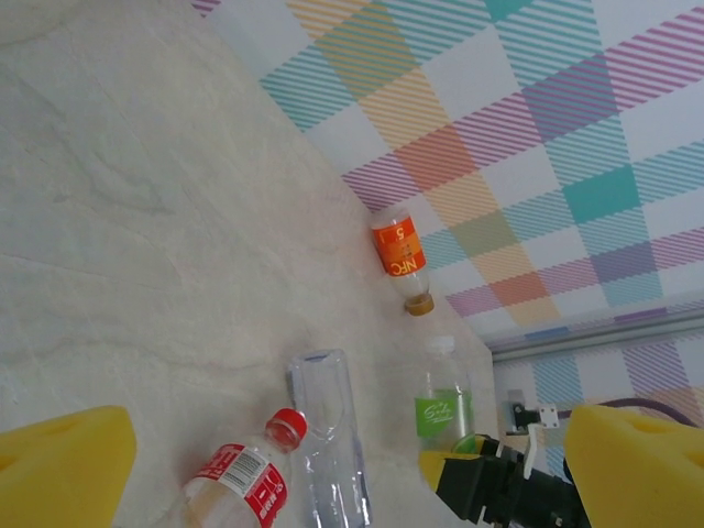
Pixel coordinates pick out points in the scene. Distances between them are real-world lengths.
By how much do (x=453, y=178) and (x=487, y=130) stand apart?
8.7 centimetres

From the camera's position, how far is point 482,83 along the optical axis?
503mm

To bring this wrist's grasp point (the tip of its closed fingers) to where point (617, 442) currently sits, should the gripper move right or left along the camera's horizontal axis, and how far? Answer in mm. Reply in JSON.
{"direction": "right", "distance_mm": 48}

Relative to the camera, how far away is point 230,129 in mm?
445

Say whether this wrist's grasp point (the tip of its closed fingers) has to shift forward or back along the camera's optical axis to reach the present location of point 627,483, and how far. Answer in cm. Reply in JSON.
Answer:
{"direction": "back", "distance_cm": 1.9}

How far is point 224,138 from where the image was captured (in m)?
0.43

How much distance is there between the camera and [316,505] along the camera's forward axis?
1.208 ft

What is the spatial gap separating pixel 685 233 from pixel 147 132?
74.9cm

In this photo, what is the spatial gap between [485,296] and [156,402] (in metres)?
0.68

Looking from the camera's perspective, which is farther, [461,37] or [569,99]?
[569,99]

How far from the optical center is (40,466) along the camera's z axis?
0.07m

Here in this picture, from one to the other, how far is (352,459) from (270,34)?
0.45 metres

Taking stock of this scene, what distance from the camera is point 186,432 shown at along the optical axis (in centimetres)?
31.2

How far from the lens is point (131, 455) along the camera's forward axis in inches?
3.68

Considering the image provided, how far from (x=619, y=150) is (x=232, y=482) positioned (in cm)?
58.4

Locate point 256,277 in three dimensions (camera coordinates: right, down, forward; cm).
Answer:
(-8.6, 1.2, 41.7)

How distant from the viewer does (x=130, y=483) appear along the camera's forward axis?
27.0 centimetres

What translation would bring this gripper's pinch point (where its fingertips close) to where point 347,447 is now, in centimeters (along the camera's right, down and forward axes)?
(0.0, 12.5, 28.7)

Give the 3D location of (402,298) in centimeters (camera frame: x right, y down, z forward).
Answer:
(8.7, 5.1, 66.6)

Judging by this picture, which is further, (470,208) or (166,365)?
(470,208)

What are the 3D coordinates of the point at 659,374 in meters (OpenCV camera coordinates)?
(0.588, 0.205, 0.801)

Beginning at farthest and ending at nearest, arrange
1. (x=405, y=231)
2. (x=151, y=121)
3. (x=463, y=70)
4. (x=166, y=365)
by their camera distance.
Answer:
(x=405, y=231) > (x=463, y=70) > (x=151, y=121) > (x=166, y=365)

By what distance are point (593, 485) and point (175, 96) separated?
0.42 m

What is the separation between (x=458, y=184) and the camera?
2.055ft

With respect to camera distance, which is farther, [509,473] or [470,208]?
[470,208]

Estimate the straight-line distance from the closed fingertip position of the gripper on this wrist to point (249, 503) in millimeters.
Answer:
216

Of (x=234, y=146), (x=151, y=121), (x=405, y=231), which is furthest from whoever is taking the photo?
(x=405, y=231)
